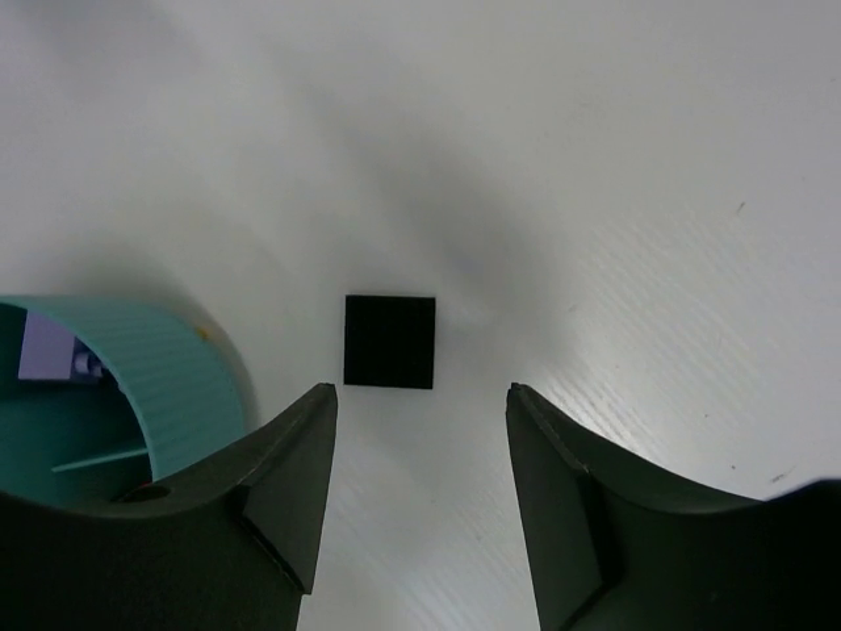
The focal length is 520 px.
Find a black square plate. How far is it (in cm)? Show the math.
Position in the image: (389, 331)
Opposite edges: (388, 387), (391, 297)
Span in pixels = sqrt((391 - 388)**2 + (387 - 297)**2) = 90 px
Physical span ~ 4.8 cm
Depth = focal length * physical span / span in pixels = 520 * 4.8 / 90 = 27.7 cm
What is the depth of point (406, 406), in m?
0.275
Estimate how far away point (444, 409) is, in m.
0.273
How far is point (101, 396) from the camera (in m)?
0.243
